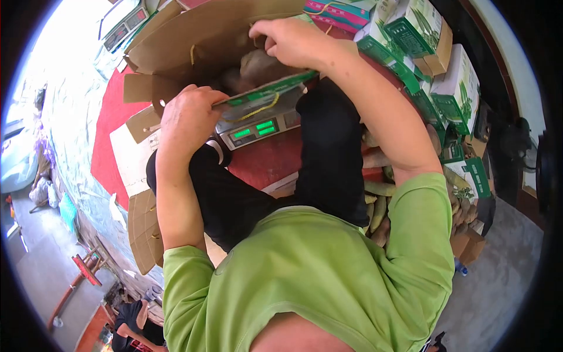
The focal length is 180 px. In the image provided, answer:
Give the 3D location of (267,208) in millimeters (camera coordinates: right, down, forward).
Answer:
(-23, 87, 460)

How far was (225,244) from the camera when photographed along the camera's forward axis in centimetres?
39.4

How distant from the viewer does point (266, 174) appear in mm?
726

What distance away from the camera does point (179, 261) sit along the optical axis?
23.1cm

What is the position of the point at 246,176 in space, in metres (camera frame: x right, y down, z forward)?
(-0.122, 0.005, 0.718)

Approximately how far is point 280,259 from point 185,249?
16.1cm

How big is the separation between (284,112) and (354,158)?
31.6cm

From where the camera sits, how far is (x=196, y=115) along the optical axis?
197mm

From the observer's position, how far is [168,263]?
9.03 inches

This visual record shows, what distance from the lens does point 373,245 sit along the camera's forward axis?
249 millimetres

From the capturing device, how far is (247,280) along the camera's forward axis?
0.207m

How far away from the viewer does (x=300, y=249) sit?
0.242 meters

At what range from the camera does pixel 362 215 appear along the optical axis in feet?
1.274

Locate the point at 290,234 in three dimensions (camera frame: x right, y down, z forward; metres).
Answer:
(0.023, 0.095, 0.278)

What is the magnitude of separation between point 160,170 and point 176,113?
0.075m
